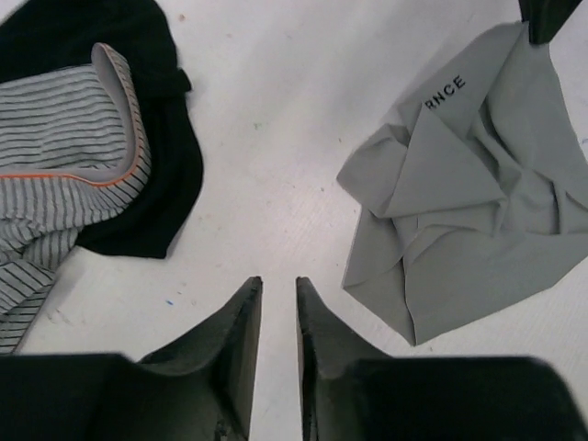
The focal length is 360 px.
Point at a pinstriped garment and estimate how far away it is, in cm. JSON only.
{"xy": [76, 164], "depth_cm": 24.9}
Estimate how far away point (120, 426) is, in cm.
3.2
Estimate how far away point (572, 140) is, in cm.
28.2
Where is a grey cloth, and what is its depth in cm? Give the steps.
Pixel: (472, 192)
Edge pixels: (414, 92), (505, 306)
Span in pixels = √((505 - 414)² + (306 - 92)²) = 233 px
Actual span ≈ 18.0 cm
Distance from the camera = focal length × actual span / span in pixels = 360 × 18.0 / 233 = 27.8 cm
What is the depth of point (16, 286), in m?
0.234
